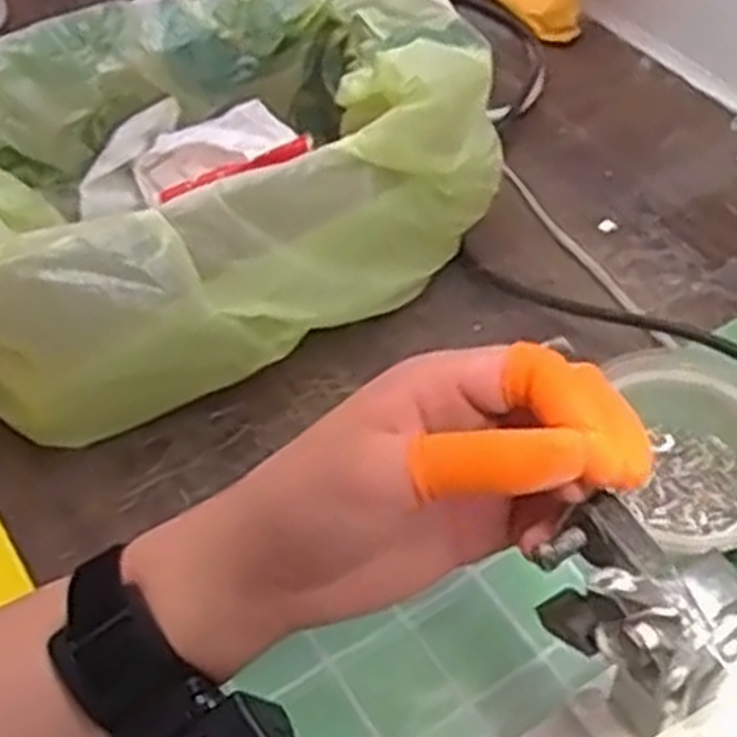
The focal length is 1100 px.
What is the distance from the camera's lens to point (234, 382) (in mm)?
550

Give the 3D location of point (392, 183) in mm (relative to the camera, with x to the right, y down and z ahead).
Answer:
(12, -94, 553)

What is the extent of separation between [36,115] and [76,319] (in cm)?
14.7

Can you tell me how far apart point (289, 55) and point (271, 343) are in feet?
0.598

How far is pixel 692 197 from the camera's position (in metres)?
0.656

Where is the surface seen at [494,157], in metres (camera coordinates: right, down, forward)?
(0.066, -0.110, 0.568)

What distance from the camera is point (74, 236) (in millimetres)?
490

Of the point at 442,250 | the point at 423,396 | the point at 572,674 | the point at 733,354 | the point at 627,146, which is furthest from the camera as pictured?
the point at 627,146

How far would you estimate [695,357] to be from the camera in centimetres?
50.7

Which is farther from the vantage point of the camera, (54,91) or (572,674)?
(54,91)

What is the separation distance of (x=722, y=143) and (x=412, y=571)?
0.420 meters

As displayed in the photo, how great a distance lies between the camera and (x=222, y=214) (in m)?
0.513

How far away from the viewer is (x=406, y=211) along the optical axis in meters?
0.552

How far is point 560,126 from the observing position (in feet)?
2.321

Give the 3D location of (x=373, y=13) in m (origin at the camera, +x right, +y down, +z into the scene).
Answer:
(0.003, -0.192, 0.586)

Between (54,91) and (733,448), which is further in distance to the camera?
(54,91)

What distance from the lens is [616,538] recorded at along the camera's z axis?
1.153ft

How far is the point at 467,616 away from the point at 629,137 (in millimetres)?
360

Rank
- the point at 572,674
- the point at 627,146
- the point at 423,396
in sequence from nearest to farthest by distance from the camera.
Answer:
the point at 423,396 → the point at 572,674 → the point at 627,146

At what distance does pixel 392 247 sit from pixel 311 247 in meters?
0.042

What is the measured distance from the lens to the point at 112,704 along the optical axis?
1.259ft

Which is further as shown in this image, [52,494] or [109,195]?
[109,195]

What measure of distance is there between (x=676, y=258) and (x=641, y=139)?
0.113 meters
